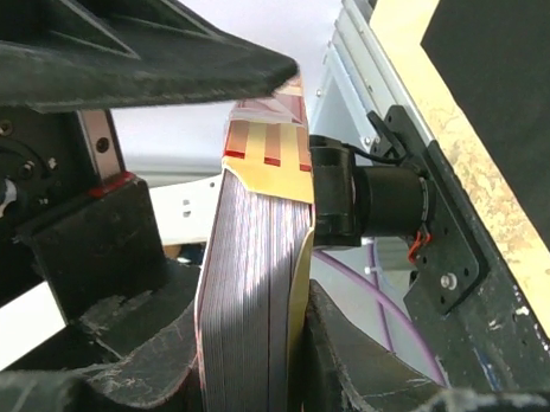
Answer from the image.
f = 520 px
In this image, the depth of the spot at pixel (x=484, y=382) is roughly 38 cm.
From the viewpoint of this photo, the spot at pixel (x=413, y=95) is 49 cm away.
As for the spot at pixel (x=270, y=229) and the spot at pixel (x=468, y=155), the farther away is the spot at pixel (x=468, y=155).
From the camera's viewpoint, the farther of the spot at pixel (x=504, y=229) and the spot at pixel (x=452, y=109) is the spot at pixel (x=452, y=109).
From where the picture was taken, the spot at pixel (x=445, y=225) is about 42 cm away.
The real-world distance between the spot at pixel (x=270, y=229) and the spot at pixel (x=504, y=229) is approximately 32 cm.
